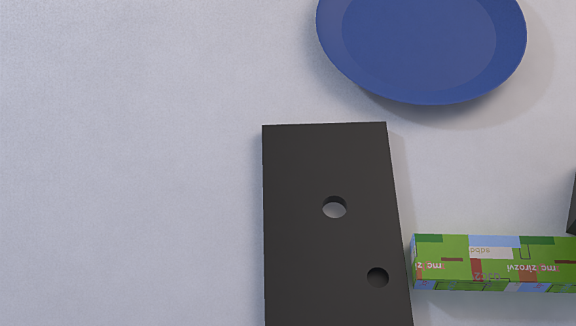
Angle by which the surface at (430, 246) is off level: 0°
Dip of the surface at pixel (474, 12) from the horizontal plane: 0°
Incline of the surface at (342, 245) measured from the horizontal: 0°
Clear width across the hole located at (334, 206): 2 centimetres
